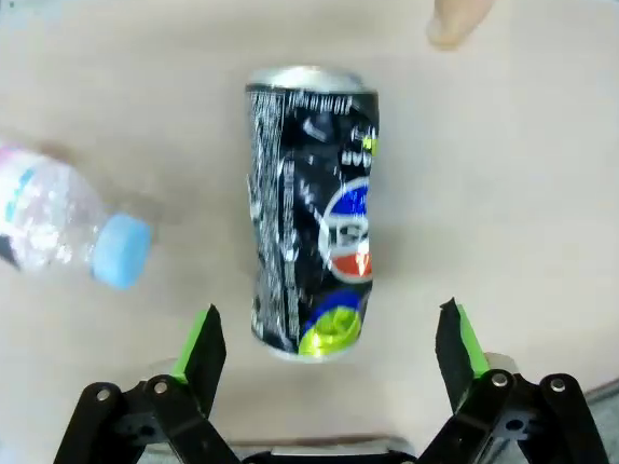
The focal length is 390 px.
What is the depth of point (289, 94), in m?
0.13
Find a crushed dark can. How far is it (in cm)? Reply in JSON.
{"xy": [314, 220], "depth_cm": 14.2}
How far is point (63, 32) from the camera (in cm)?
15.7
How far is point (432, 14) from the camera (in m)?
0.16
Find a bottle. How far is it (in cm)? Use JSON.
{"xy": [50, 214], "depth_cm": 14.1}
